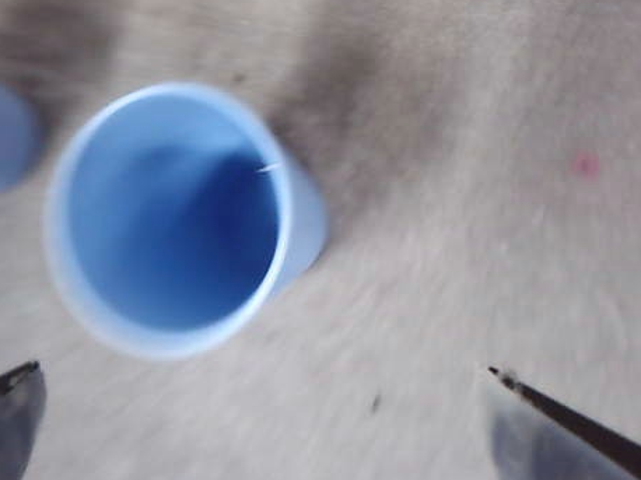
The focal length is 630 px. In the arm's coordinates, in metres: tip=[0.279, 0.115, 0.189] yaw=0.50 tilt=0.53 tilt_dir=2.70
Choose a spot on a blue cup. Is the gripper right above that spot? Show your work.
Blue cup: pixel (184, 217)
Where the gripper would land: (398, 343)
Error right in the image ≈ -0.088 m
Error up in the image ≈ 0.055 m
Image right, in the arm's axes = (cos(yaw), sin(yaw)) = (cos(0.50), sin(0.50)) = (0.878, 0.479)
Image up, in the arm's axes = (-sin(yaw), cos(yaw)) = (-0.479, 0.878)
Move = error right × image right + error up × image up = -0.088 × (0.878, 0.479) + 0.055 × (-0.479, 0.878) = (-0.104, 0.006) m
New position = tip + move = (0.279, 0.115) + (-0.104, 0.006) = (0.175, 0.121) m
Length of the move = √((-0.104)² + 0.006²) = 0.104 m
Lined up (within 0.02 m)? 0.104 ≥ 0.02, so no
